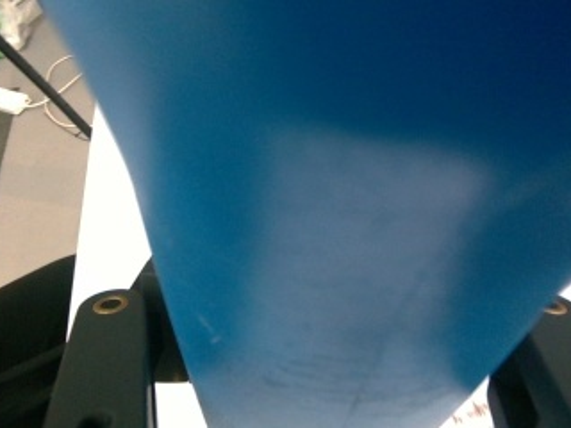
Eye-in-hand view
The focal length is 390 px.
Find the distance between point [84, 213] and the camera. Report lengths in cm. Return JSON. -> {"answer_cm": 30.5}
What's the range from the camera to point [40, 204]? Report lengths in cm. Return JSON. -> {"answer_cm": 119.8}
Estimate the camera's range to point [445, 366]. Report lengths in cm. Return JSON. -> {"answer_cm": 6.8}
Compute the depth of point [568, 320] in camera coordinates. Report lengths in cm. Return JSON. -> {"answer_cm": 7.2}
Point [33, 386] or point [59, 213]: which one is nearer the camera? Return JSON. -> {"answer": "point [33, 386]"}
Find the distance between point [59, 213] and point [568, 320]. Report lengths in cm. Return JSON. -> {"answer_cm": 133.4}
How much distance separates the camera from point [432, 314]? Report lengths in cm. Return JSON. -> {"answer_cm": 5.7}
